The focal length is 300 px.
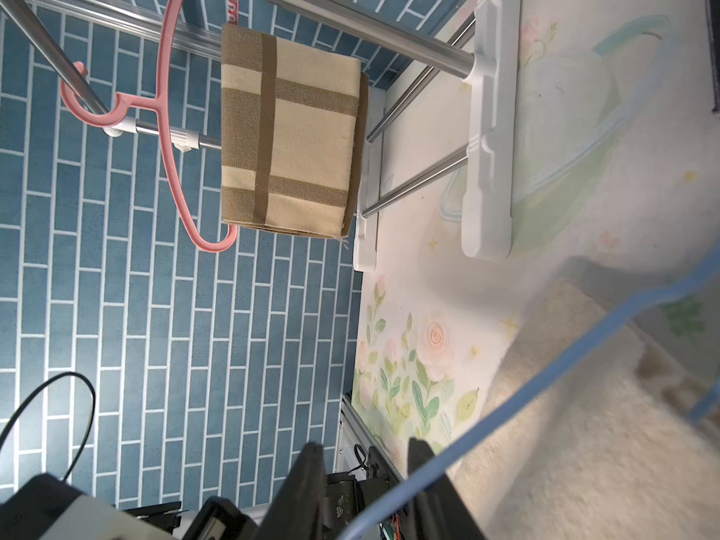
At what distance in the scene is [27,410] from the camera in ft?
1.887

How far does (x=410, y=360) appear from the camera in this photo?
0.499 metres

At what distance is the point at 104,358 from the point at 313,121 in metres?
0.612

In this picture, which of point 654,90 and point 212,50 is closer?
point 654,90

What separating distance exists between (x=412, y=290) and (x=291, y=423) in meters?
0.497

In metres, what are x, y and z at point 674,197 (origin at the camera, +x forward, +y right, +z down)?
(0.213, 0.218, -0.047)

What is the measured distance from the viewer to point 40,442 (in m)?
0.585

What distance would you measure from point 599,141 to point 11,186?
34.84 inches

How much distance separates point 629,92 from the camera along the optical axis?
0.245 metres

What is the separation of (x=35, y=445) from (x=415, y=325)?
0.772 m

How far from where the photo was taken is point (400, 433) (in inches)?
20.02

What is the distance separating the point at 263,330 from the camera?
2.390 ft

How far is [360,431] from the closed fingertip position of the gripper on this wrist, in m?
0.639

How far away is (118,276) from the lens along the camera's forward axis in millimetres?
618

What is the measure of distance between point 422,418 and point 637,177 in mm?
367

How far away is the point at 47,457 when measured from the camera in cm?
59.0

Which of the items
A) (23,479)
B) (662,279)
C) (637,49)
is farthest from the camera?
(23,479)

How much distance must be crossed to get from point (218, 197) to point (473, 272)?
0.566 m

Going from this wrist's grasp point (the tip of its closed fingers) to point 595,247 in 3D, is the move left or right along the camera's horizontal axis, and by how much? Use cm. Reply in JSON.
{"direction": "right", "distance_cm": 19.7}

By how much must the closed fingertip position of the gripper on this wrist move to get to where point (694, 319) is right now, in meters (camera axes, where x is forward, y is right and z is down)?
(0.102, 0.215, -0.024)

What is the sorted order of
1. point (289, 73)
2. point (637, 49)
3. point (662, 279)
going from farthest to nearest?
point (289, 73) → point (637, 49) → point (662, 279)

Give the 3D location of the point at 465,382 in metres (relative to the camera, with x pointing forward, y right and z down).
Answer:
(0.367, 0.128, 0.129)

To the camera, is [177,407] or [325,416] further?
[325,416]

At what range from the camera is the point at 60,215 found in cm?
57.9

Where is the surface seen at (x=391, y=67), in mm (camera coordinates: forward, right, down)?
(656, 67, -398)

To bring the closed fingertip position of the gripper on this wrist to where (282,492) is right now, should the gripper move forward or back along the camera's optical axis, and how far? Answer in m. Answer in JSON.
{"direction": "back", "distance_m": 0.023}

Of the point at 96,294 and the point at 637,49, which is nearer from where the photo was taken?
the point at 637,49
